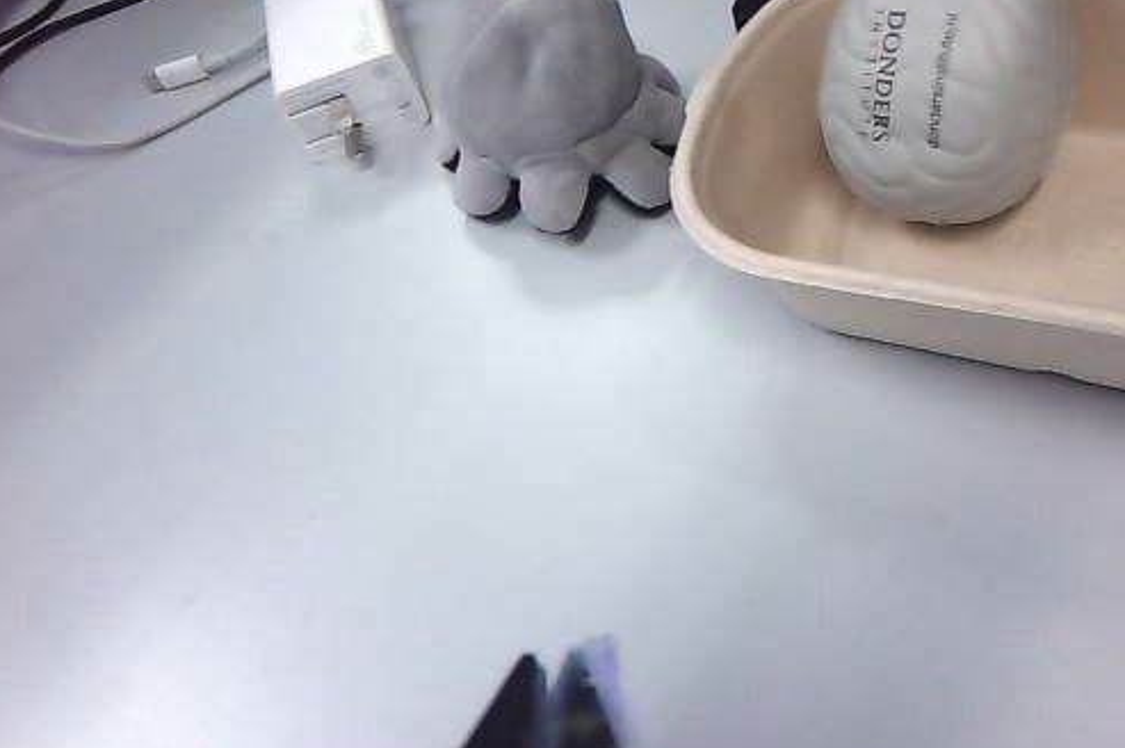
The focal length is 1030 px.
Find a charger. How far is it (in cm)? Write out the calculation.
Pixel: (345, 80)
Opposite edges: (275, 90), (401, 37)
Size in the image = √((401 - 275)² + (90 - 37)²) = 137 px
Physical size ≈ 4.4 cm
Depth = focal length · physical size / size in the image = 1030 · 4.4 / 137 = 33.1 cm
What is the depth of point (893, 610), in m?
0.22
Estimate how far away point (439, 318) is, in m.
0.30
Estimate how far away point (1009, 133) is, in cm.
24.1
